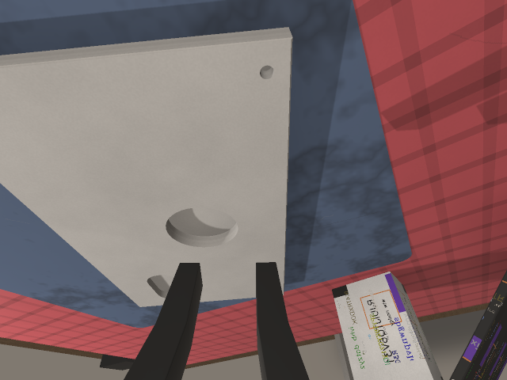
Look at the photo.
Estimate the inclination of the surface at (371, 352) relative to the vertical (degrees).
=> 0
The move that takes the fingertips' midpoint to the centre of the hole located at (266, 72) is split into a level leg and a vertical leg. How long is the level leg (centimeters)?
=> 7.6
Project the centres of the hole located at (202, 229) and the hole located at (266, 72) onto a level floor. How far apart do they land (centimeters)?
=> 9.5
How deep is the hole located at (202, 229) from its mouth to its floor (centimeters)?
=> 0.8
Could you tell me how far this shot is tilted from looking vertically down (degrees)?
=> 49
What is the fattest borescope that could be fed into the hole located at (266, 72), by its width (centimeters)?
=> 0.5
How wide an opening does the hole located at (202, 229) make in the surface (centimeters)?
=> 4.0
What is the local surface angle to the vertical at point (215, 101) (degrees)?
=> 90
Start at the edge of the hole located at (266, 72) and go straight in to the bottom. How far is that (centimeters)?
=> 0.6
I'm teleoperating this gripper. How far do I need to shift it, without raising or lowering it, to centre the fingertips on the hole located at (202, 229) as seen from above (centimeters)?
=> 2.2
